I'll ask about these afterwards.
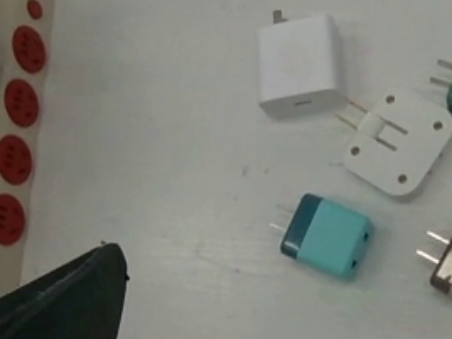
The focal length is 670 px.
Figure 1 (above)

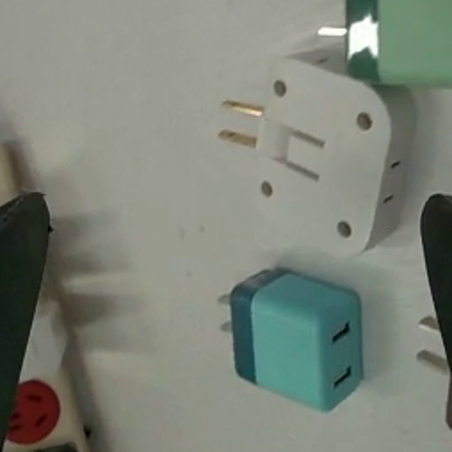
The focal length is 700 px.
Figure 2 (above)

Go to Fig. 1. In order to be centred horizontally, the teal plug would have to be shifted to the left.
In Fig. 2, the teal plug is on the right.
